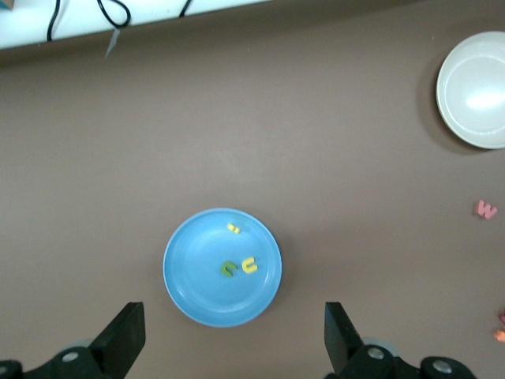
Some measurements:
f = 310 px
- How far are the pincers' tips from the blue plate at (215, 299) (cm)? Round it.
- Close to 39 centimetres.
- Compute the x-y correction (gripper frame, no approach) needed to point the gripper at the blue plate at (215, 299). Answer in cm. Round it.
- It's 6 centimetres to the left and 15 centimetres down in the gripper's frame.
